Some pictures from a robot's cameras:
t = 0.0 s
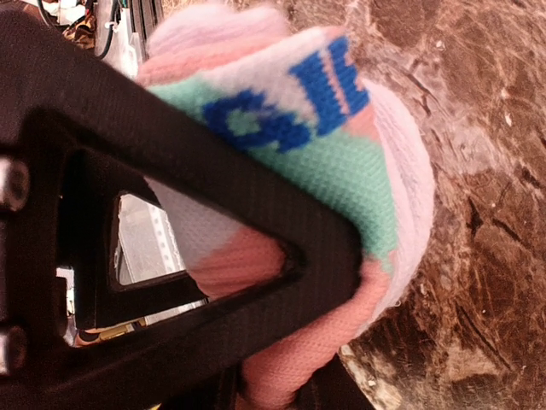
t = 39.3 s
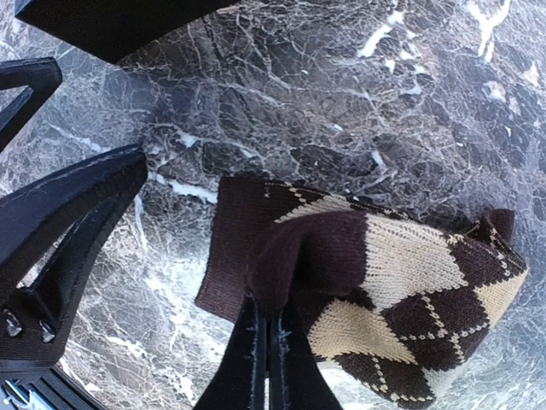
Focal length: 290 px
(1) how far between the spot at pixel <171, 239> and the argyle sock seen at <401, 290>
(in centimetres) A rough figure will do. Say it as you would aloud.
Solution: twelve centimetres
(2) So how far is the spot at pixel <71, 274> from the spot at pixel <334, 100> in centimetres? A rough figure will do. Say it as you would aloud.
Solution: thirteen centimetres
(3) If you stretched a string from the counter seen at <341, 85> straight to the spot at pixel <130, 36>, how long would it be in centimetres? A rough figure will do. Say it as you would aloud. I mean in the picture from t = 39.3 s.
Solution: eleven centimetres
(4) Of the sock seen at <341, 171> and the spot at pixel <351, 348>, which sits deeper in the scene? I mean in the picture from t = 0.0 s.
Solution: the spot at pixel <351, 348>
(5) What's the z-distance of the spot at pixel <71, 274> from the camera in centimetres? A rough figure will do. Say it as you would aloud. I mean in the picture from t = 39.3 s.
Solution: eight centimetres
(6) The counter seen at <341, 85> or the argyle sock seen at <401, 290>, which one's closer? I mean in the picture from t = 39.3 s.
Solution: the argyle sock
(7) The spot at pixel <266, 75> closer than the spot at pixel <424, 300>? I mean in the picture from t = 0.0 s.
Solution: yes
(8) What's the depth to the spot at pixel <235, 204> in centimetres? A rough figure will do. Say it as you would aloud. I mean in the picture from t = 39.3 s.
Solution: fourteen centimetres
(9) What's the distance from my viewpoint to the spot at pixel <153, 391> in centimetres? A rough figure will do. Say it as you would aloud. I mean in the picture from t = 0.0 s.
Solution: four centimetres
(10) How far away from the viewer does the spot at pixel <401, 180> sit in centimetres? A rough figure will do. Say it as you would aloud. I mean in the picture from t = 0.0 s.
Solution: six centimetres
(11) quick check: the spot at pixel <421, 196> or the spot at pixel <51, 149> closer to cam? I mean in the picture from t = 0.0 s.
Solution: the spot at pixel <51, 149>
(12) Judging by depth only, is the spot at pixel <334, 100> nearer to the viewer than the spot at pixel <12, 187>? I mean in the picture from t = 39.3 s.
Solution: yes
